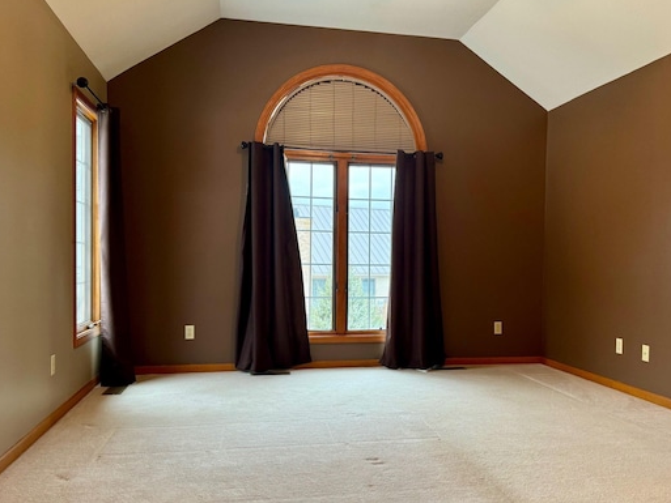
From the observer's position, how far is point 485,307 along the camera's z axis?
477 cm

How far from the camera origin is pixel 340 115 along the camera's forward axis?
15.3 feet

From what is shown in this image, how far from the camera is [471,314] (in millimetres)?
4754

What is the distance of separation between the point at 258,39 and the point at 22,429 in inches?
131

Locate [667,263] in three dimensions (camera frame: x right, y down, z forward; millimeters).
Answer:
(2167, 76, 3451)

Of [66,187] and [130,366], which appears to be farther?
[130,366]

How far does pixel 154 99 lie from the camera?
14.5 ft

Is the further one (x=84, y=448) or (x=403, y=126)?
(x=403, y=126)

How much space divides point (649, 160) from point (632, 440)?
1944mm

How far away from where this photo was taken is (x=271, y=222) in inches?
175

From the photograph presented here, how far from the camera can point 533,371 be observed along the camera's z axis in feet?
14.6

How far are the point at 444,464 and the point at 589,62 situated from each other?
315 centimetres

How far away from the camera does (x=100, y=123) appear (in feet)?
12.9

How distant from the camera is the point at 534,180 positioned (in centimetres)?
486

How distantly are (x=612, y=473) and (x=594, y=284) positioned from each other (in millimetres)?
2158

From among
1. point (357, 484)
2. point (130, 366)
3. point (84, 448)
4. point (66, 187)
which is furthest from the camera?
point (130, 366)

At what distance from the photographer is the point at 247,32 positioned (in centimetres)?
456

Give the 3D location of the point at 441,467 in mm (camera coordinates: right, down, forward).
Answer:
(478, 973, 2395)

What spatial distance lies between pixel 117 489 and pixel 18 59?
80.0 inches

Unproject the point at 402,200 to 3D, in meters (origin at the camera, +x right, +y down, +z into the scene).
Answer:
(0.56, -0.43, 4.59)

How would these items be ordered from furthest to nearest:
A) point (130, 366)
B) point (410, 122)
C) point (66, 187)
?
1. point (410, 122)
2. point (130, 366)
3. point (66, 187)

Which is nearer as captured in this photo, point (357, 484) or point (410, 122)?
point (357, 484)

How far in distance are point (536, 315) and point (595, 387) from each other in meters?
1.02
